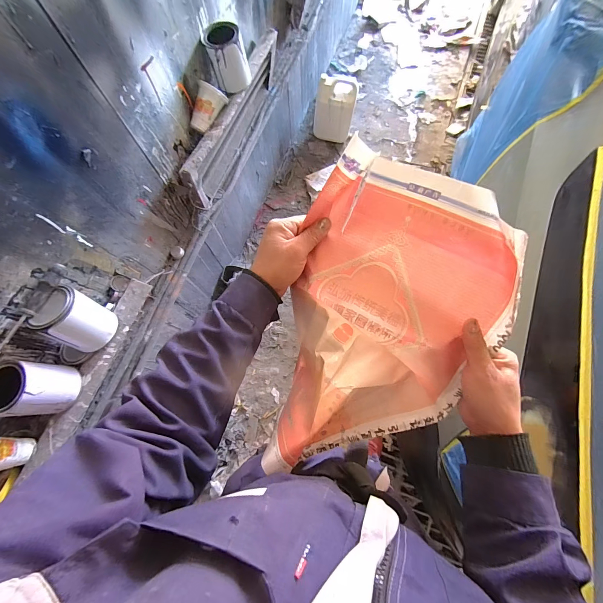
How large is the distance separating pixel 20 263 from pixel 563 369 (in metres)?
1.142

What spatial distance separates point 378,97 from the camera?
6.487 feet

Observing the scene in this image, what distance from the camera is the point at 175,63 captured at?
759 mm

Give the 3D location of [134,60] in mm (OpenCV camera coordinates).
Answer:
(-374, -542, 654)

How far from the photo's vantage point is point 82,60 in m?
0.558

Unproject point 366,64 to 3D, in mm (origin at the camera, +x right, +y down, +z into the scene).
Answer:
(449, -1628, 2004)

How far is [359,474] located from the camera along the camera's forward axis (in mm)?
349

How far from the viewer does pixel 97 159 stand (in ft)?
2.114

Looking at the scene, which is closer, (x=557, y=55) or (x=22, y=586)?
(x=22, y=586)

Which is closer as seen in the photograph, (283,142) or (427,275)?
(427,275)

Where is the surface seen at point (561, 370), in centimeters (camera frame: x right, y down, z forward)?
(56.2, 14.9, 62.9)

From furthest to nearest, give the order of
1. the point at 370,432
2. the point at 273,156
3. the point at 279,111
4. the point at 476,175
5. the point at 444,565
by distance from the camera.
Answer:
the point at 273,156, the point at 279,111, the point at 476,175, the point at 370,432, the point at 444,565

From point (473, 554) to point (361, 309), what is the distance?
304mm

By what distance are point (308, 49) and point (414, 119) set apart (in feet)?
2.644

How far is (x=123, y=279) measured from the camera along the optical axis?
2.720ft

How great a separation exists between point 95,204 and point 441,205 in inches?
28.91

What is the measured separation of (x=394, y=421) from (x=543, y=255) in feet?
2.028

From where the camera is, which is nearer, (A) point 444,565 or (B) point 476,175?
(A) point 444,565

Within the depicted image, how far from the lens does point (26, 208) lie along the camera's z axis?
54.9 cm

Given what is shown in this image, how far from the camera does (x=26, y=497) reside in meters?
0.230

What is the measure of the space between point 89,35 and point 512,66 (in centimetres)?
142.5

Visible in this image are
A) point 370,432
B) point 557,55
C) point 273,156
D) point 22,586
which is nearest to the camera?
point 22,586

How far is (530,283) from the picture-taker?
71.7 cm
